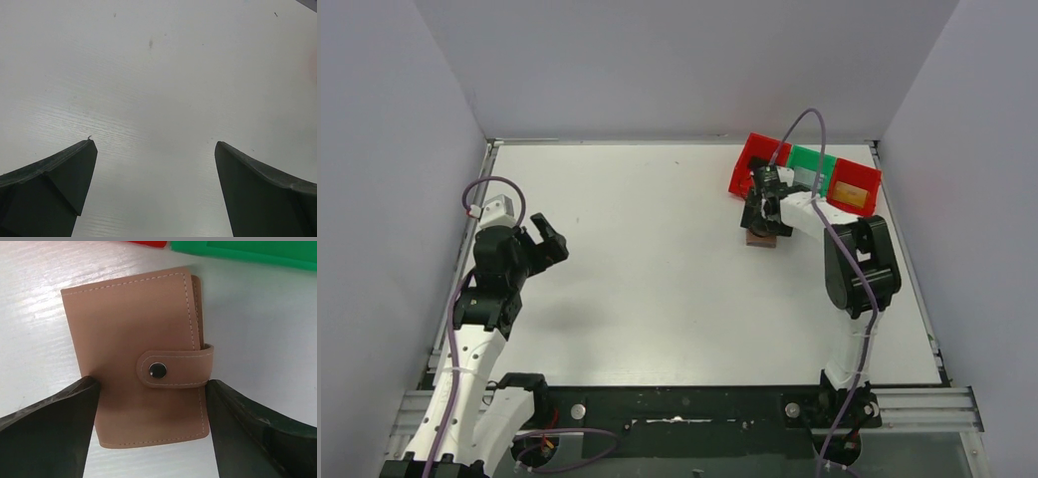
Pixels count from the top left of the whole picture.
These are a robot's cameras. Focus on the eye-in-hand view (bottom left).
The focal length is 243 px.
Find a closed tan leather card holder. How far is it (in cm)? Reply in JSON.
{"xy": [127, 321], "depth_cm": 13.0}
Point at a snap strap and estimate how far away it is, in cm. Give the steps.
Pixel: (174, 368)
Endpoints: (136, 372), (212, 365)
Span in pixels = sqrt((212 - 136)^2 + (372 - 365)^2) = 76 px
Real span ≈ 4.3 cm
Distance from the camera = focal length * real span / span in pixels = 243 * 4.3 / 76 = 13.7 cm
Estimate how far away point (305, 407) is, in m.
0.17
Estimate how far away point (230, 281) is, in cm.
14.4
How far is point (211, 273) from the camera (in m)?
0.14
